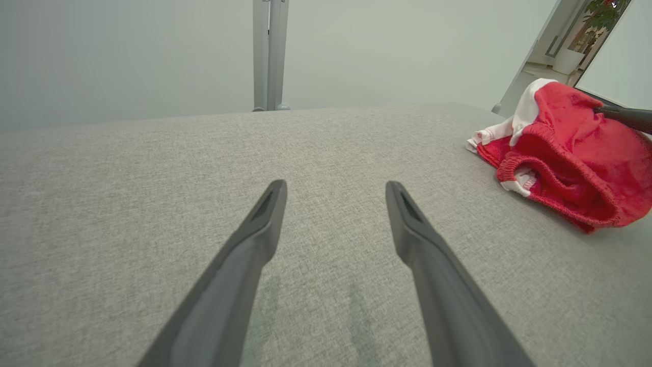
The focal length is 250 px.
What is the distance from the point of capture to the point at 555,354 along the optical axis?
134 millimetres

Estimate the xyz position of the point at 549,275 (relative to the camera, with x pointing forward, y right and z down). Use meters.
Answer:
(0.178, 0.167, 0.075)

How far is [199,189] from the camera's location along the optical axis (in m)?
0.181

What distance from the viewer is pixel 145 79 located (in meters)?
0.472

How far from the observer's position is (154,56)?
1.499ft

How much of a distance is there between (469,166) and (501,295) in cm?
16.0

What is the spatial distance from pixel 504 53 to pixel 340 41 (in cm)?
71.9

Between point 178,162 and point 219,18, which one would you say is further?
point 219,18

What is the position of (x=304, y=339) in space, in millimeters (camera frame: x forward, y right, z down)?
(117, -10, 78)

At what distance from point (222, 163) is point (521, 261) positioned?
0.814ft

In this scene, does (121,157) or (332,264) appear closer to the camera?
(332,264)

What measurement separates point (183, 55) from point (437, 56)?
0.721m

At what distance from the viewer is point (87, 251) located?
0.130 meters

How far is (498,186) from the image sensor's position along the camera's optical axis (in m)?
0.258

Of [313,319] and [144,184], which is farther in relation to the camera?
[144,184]

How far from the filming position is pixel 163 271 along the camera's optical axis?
0.424 feet

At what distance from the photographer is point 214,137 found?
24.8cm
